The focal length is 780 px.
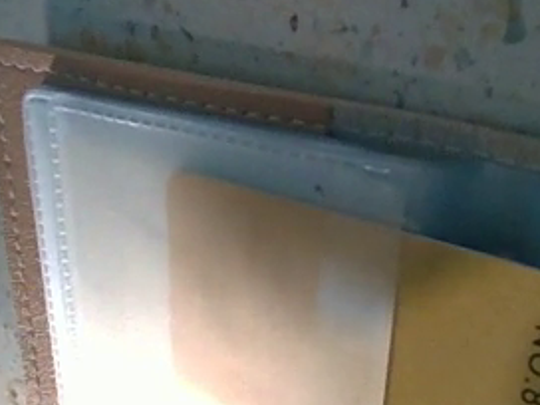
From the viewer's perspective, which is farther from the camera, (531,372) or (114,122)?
(114,122)

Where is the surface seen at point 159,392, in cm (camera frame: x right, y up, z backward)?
(-1.6, -2.7, -11.0)

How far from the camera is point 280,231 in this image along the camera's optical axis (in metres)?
0.088

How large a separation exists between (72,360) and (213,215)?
45 millimetres

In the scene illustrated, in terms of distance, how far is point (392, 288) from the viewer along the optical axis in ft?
0.265

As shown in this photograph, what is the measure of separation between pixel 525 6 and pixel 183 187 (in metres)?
0.044

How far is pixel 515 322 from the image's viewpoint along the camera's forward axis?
0.074 metres

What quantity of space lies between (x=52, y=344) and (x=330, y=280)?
0.061 meters

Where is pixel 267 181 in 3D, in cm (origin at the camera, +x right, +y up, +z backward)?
(0.0, 0.2, -8.8)

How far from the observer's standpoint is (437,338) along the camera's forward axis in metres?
0.079

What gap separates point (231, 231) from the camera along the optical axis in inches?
3.66

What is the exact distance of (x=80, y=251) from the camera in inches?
4.47

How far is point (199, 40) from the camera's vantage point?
0.100 meters

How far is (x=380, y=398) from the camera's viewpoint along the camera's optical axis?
8.5 centimetres

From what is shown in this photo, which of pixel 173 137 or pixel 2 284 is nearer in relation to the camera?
pixel 173 137

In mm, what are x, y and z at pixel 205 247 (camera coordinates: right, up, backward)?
(-8, -6, -96)

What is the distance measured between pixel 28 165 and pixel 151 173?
0.089 ft

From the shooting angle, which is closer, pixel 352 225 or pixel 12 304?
pixel 352 225

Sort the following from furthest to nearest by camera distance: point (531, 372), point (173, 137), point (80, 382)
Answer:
point (80, 382) → point (173, 137) → point (531, 372)

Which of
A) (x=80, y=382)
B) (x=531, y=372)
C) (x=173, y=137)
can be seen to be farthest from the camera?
(x=80, y=382)

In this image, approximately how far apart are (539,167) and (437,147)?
0.44 inches

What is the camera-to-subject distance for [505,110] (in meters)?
0.079
